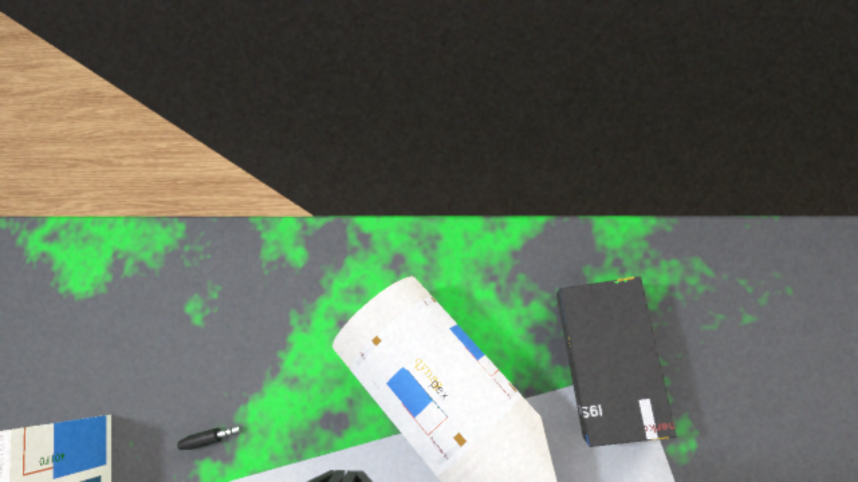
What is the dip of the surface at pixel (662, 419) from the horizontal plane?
1°
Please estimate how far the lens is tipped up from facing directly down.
15°
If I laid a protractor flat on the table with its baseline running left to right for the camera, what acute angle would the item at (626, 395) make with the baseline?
82°
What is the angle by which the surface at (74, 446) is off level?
90°
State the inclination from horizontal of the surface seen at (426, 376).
7°
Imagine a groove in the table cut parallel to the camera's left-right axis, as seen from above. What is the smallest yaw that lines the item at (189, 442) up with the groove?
15°
